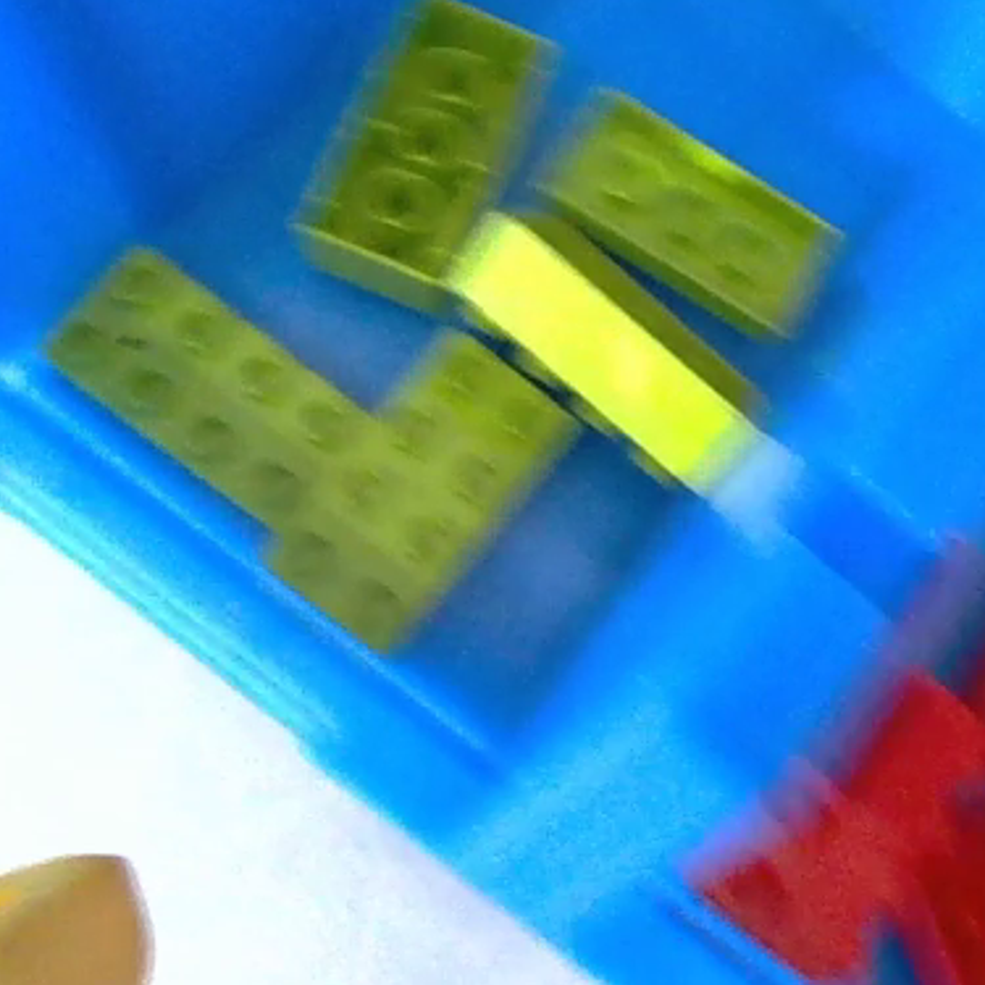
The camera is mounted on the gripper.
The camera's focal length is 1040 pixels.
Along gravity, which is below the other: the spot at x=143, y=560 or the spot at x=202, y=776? The spot at x=202, y=776 is lower.
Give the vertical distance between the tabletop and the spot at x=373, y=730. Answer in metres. It's 0.055 meters up.
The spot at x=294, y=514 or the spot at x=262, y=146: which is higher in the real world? It's the spot at x=294, y=514.
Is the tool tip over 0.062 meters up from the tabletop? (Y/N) Y
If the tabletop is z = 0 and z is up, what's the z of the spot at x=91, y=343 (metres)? Its height is 0.015 meters.
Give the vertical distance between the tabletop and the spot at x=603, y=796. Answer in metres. Its height is 0.091 meters.
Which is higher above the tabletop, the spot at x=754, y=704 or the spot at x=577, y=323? The spot at x=754, y=704 is higher.
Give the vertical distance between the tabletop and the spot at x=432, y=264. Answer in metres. It's 0.018 meters up.
